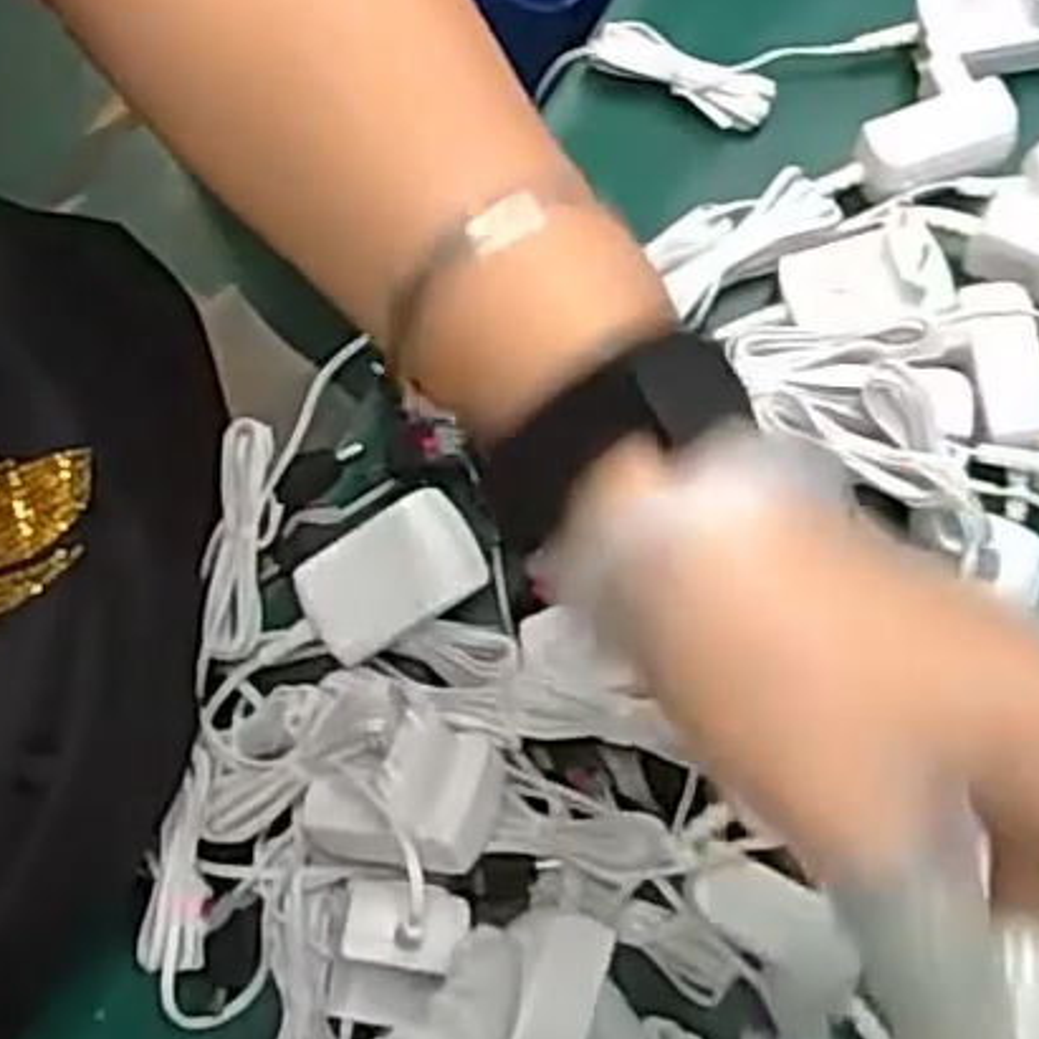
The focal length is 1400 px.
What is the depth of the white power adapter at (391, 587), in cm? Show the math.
Opposite edges: (309, 629), (470, 525)
Real size ≈ 6.5 cm
Size in pixels = √((470 − 309)² + (629 − 525)²) = 192 px
Depth = focal length × real size / size in pixels = 1400 × 6.5 / 192 = 47.4 cm
